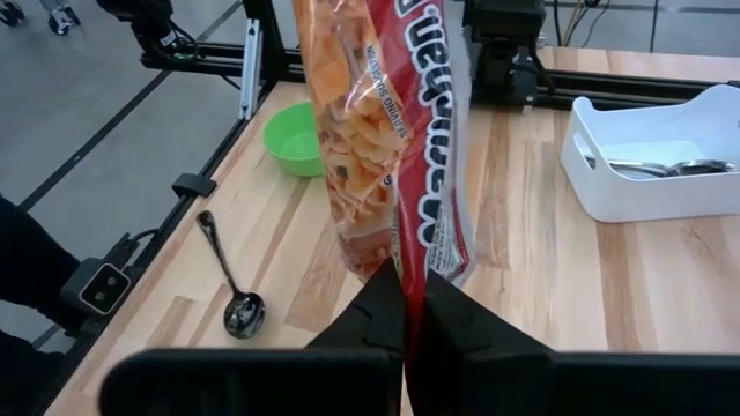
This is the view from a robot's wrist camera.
Depth-wise, how much farther is the spot at pixel column 140, row 126 than the spot at pixel column 198, row 266? Use a full sentence.
The depth gap between the spot at pixel column 198, row 266 and the farther spot at pixel column 140, row 126 is 61.0 in.
Depth-wise, how much farther is the spot at pixel column 16, row 153 than the spot at pixel column 414, row 108? Use a full sentence.
The depth gap between the spot at pixel column 414, row 108 and the farther spot at pixel column 16, row 153 is 71.9 in.
Depth-wise, how much farther is the spot at pixel column 22, row 113 than the spot at pixel column 544, row 284? Use a full sentence.
The depth gap between the spot at pixel column 544, row 284 and the farther spot at pixel column 22, row 113 is 68.3 in.
does the camera sit more than 30 in from the spot at pixel column 257, row 239
(Y/N)
N
If I drew a straight line from the spot at pixel column 198, row 266 to the spot at pixel column 140, row 126, how long would it be? Use a full sentence.
The distance from the spot at pixel column 198, row 266 to the spot at pixel column 140, row 126 is 76.0 in.
Any idea how far the spot at pixel column 16, row 153 is from the spot at pixel column 544, row 284? Use a full sentence.
Measured in 3D, the distance from the spot at pixel column 16, row 153 to the spot at pixel column 544, row 284 is 100.6 in.
How far is the spot at pixel column 22, row 113 located from the spot at pixel column 257, row 239? Use a full sentence.
The 3D distance between the spot at pixel column 22, row 113 and the spot at pixel column 257, row 239 comes to 101.2 in.
